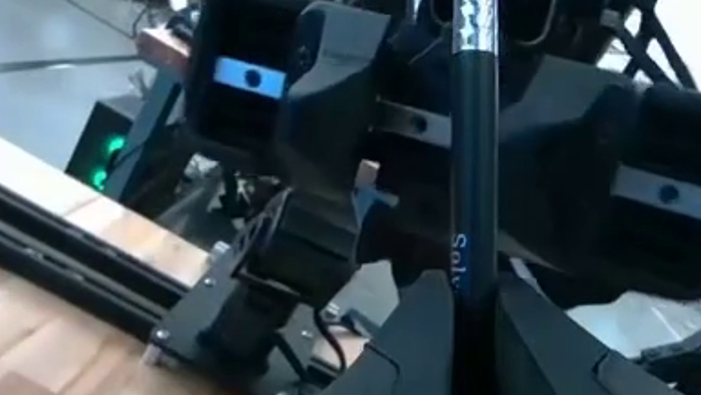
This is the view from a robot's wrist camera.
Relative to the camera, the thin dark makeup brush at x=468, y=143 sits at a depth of 96 mm.
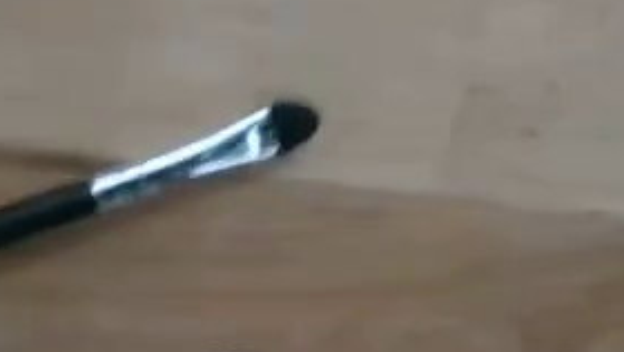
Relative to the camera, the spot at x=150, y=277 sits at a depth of 123 mm.
